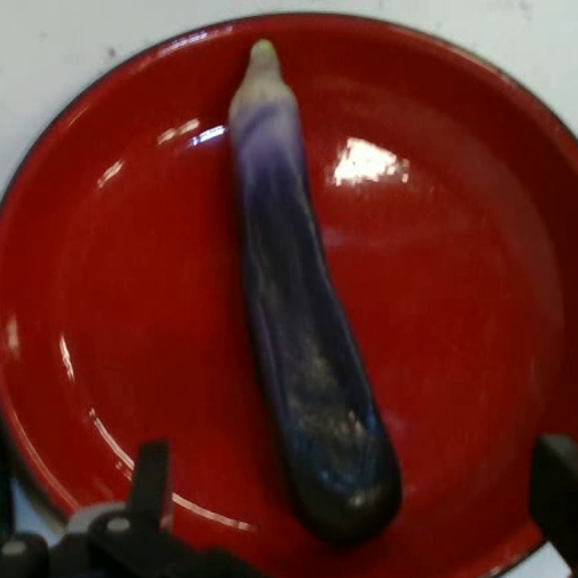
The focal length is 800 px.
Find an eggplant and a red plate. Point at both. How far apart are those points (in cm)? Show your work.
Eggplant: at (305, 334), depth ≈ 28.7 cm
Red plate: at (106, 334), depth ≈ 33.0 cm
Gap across the image ≈ 7.6 cm
Depth gap = 33.0 - 28.7 = 4.3 cm
Straight-line distance = sqrt(gap across the image^2 + depth gap^2) = sqrt(7.6^2 + 4.3^2) = 8.7 cm
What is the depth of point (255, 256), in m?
0.30
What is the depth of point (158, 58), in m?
0.33
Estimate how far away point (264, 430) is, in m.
0.31
